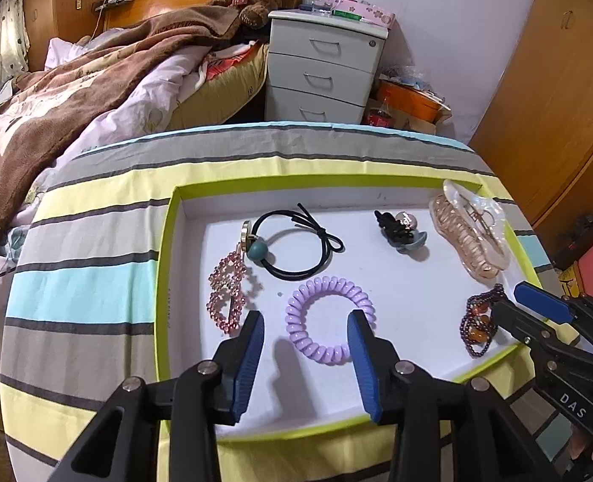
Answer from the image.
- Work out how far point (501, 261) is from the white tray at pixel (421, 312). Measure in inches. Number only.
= 3.1
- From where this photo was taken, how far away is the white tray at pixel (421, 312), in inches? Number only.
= 6.2
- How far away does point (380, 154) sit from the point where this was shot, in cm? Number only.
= 26.1
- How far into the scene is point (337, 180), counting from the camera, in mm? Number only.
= 185
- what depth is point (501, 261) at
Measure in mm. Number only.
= 155
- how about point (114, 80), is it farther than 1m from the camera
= No.
